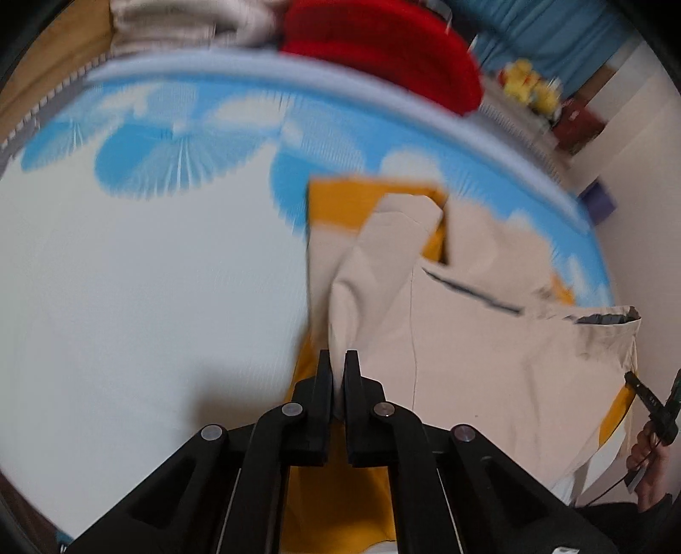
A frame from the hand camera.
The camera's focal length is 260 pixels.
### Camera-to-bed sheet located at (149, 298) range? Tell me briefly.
Depth: 18.6 centimeters.

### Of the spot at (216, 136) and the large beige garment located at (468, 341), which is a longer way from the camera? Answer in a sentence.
I'd go with the spot at (216, 136).

